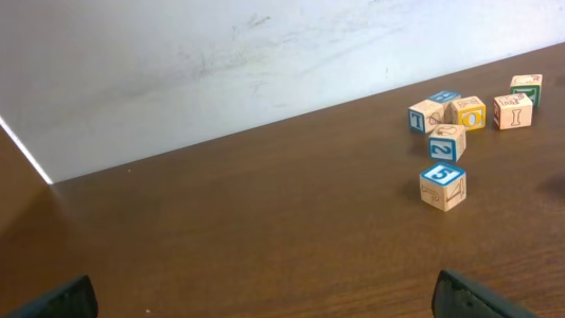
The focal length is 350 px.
For this photo, is the blue-and-white block at (444, 186) or the spot at pixel (523, 129) closer to the camera? Use a full sentence. Write "not visible" for anything that's not in the picture. Of the blue-and-white block at (444, 186) and the spot at pixel (523, 129), the camera is closer to the blue-and-white block at (444, 186).
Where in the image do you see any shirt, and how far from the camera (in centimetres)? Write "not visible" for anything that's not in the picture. not visible
